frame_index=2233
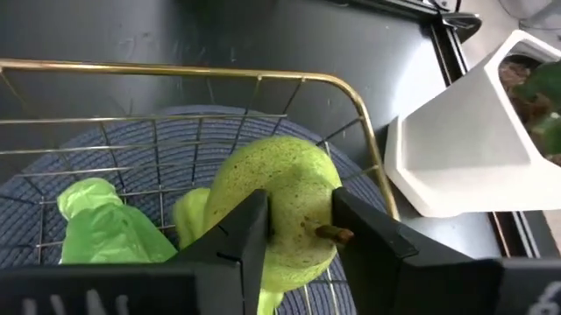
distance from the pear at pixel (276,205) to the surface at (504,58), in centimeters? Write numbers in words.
twenty-two centimetres
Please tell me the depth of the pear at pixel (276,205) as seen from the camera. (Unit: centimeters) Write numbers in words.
ten centimetres
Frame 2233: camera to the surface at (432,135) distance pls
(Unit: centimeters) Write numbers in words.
twenty-four centimetres
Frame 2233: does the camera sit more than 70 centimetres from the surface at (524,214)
no
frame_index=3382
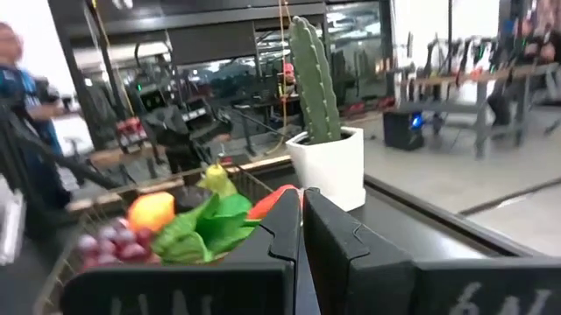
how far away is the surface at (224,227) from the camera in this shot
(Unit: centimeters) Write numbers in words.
twenty-seven centimetres
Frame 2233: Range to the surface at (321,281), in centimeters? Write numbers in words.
twenty-three centimetres
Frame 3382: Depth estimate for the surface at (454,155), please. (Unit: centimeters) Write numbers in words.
three hundred fourteen centimetres
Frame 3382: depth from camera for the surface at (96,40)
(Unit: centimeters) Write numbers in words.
three hundred thirty-seven centimetres
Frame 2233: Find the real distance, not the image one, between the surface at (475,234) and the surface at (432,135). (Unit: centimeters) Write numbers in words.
fifteen centimetres
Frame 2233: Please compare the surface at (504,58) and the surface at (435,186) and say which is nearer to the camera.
the surface at (504,58)
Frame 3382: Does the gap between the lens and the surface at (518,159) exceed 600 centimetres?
no
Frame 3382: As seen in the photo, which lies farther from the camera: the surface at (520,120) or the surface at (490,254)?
the surface at (520,120)
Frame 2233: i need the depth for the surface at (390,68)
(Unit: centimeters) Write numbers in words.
thirty-six centimetres
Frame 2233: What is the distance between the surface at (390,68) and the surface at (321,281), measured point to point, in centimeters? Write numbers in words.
twenty-seven centimetres
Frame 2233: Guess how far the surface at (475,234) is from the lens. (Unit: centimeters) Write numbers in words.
thirty-one centimetres
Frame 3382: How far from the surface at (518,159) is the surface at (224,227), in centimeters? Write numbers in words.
three hundred forty-three centimetres
